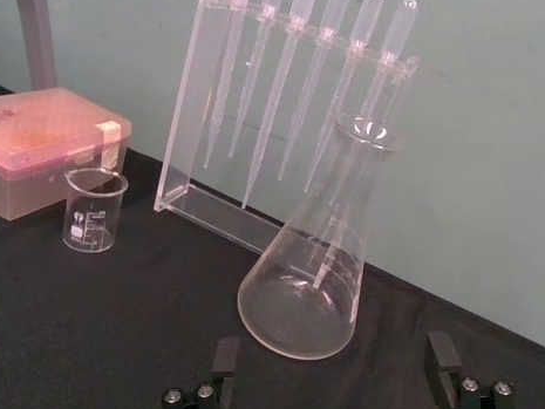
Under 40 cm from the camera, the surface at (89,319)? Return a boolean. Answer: true
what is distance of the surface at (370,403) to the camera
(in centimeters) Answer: ~29.0 cm
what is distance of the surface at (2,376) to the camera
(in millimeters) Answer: ~244 mm
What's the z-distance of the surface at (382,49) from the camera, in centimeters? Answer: ~31.1 cm
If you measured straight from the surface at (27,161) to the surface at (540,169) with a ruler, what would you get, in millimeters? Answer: ~564 mm
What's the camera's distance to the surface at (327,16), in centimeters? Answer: ~31.8 cm
